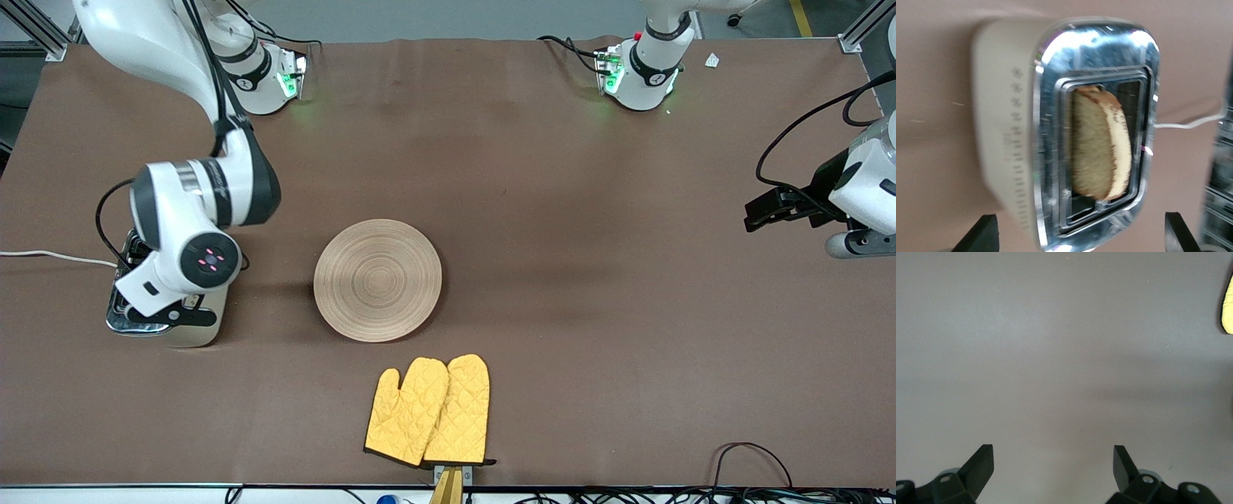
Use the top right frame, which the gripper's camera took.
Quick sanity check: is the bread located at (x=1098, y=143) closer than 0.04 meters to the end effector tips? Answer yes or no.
no

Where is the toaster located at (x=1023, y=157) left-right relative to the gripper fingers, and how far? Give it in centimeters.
Estimate: 5.7 centimeters left.

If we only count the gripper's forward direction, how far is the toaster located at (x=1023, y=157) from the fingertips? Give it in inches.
Still 3.6 inches.

